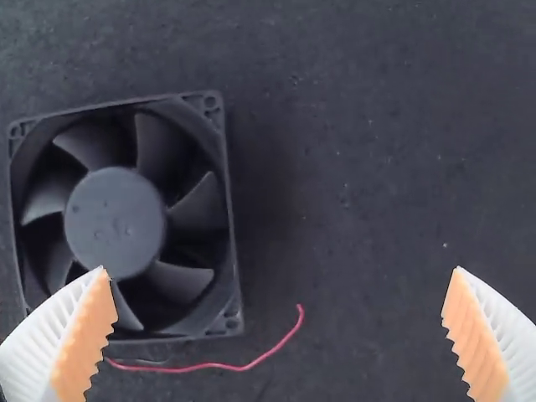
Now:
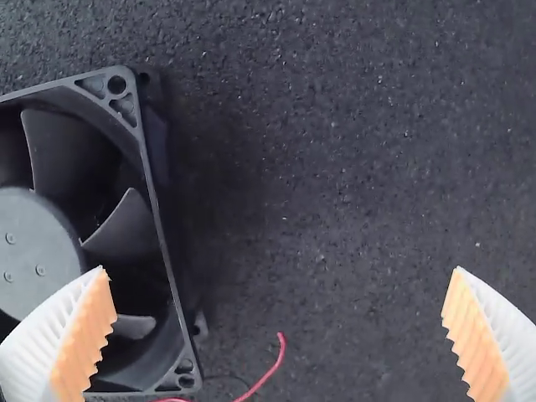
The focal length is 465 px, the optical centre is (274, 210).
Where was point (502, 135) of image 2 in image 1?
[458, 163]
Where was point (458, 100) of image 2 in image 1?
[425, 137]
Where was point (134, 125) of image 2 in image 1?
[219, 129]
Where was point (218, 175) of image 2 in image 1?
[259, 184]
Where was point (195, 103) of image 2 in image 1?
[246, 132]
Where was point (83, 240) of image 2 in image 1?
[168, 208]
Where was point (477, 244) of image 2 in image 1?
[445, 245]
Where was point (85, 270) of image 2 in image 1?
[166, 232]
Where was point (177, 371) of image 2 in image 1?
[225, 314]
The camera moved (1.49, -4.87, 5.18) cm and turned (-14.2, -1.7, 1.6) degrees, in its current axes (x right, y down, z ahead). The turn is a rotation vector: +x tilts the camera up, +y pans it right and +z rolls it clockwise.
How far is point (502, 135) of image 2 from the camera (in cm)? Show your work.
Same point in image 1: (458, 163)
Lens distortion: too large to triangulate
Estimated depth ≈ 13.8 cm
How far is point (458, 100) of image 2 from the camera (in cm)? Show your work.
Same point in image 1: (425, 137)
Lens distortion: too large to triangulate
Estimated depth ≈ 13.4 cm
